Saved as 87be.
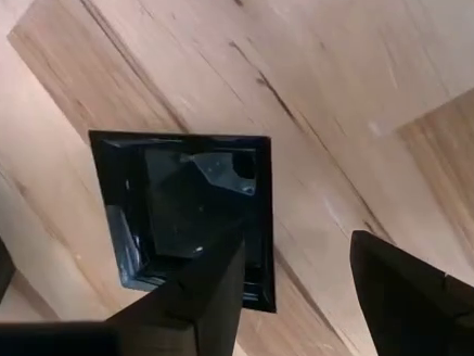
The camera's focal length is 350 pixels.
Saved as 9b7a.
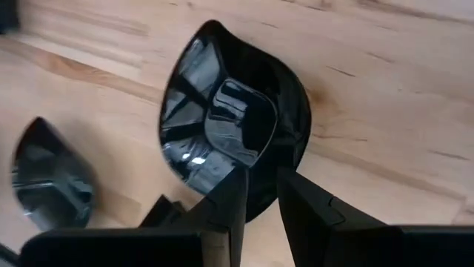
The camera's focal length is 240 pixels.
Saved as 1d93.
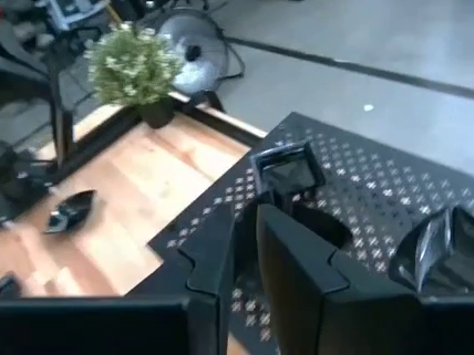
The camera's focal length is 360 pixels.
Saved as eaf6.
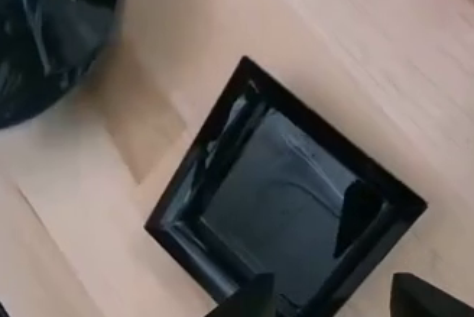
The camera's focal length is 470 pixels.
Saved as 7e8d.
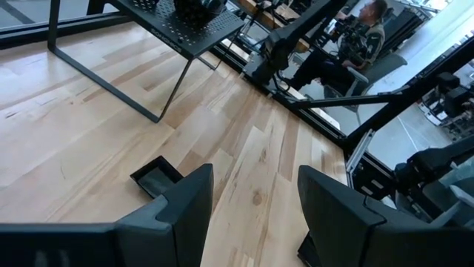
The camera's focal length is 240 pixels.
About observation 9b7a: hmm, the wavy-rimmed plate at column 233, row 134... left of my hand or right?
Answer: Left.
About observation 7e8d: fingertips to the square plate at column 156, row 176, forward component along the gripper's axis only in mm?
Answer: 216 millimeters.
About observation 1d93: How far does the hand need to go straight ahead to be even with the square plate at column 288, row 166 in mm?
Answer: 239 millimeters.
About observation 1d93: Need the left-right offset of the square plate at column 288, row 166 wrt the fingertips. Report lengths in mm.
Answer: 62 millimeters to the right.
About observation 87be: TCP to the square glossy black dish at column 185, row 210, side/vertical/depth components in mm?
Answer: 42 millimeters to the left, 1 millimeter up, 23 millimeters forward.
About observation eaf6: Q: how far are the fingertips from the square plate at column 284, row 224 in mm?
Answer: 38 millimeters.
